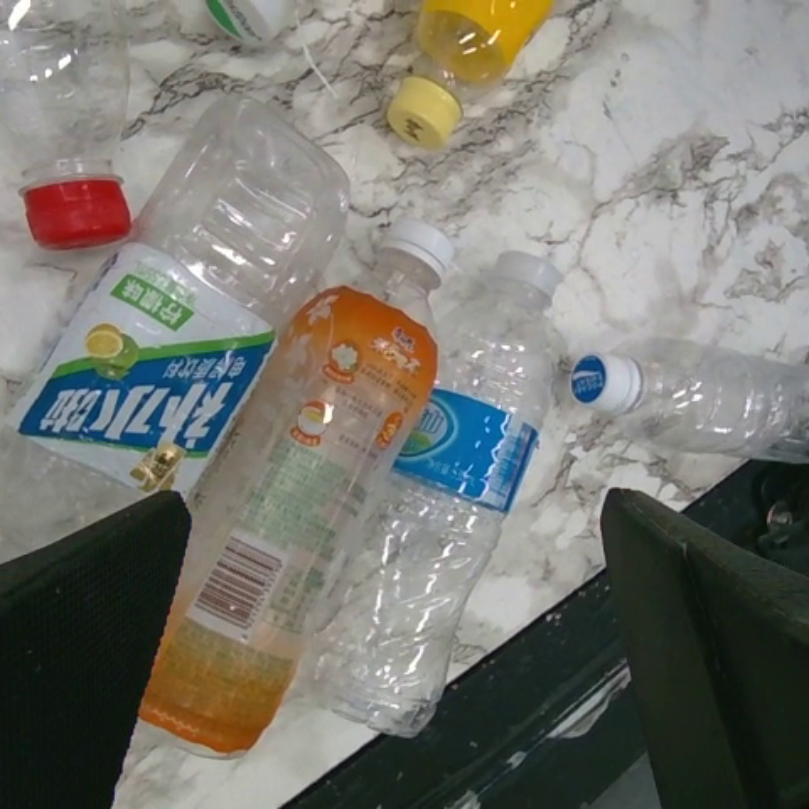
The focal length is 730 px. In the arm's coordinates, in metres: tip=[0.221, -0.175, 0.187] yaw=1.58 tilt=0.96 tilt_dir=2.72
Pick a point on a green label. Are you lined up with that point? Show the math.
Green label: pixel (135, 290)
Going straight down, the gripper lands at: (218, 456)
Offset right in the image ≈ -0.028 m
Offset up in the image ≈ 0.055 m
Image right, in the arm's axes = (cos(yaw), sin(yaw)) = (cos(1.58), sin(1.58)) = (-0.009, 1.000)
Image up, in the arm's axes = (-sin(yaw), cos(yaw)) = (-1.000, -0.009)
Move = offset right × image right + offset up × image up = -0.028 × (-0.009, 1.000) + 0.055 × (-1.000, -0.009) = (-0.055, -0.028) m
New position = tip + move = (0.221, -0.175) + (-0.055, -0.028) = (0.166, -0.203) m
Length of the move = √((-0.055)² + (-0.028)²) = 0.062 m
Lined up (within 0.02 m)? 0.062 ≥ 0.02, so no
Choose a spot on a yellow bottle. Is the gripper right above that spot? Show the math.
Yellow bottle: pixel (472, 63)
Going straight down, the gripper lands at: (218, 456)
Offset right in the image ≈ 0.119 m
Offset up in the image ≈ 0.169 m
Image right, in the arm's axes = (cos(yaw), sin(yaw)) = (cos(1.58), sin(1.58)) = (-0.009, 1.000)
Image up, in the arm's axes = (-sin(yaw), cos(yaw)) = (-1.000, -0.009)
Move = offset right × image right + offset up × image up = 0.119 × (-0.009, 1.000) + 0.169 × (-1.000, -0.009) = (-0.170, 0.117) m
New position = tip + move = (0.221, -0.175) + (-0.170, 0.117) = (0.051, -0.058) m
Length of the move = √((-0.170)² + 0.117²) = 0.206 m
Lined up (within 0.02 m)? 0.206 ≥ 0.02, so no
